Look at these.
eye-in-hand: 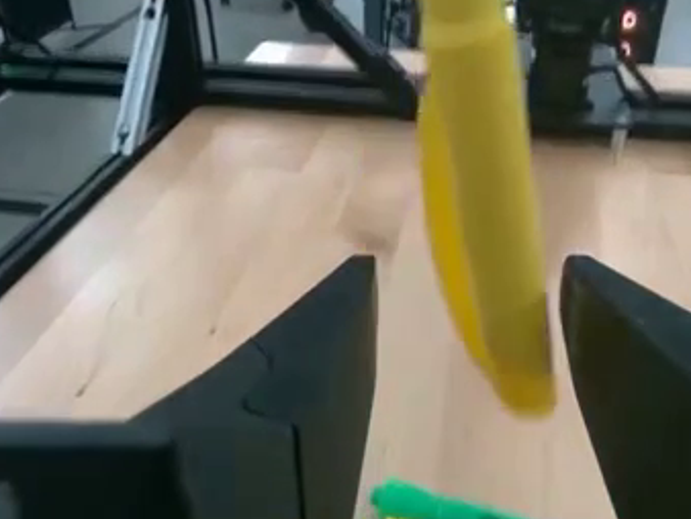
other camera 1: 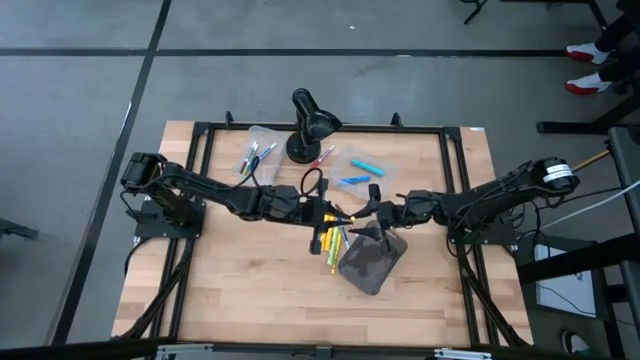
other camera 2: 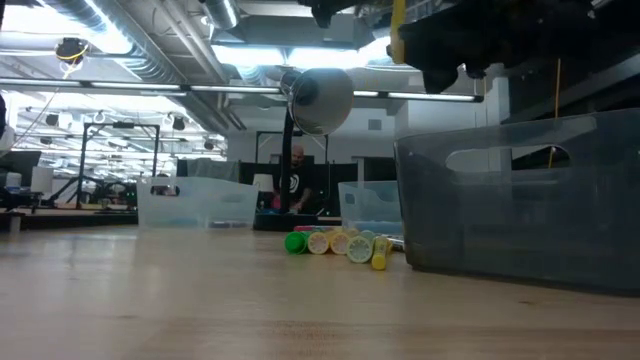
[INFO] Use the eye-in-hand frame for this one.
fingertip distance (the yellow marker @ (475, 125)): 1.4 in
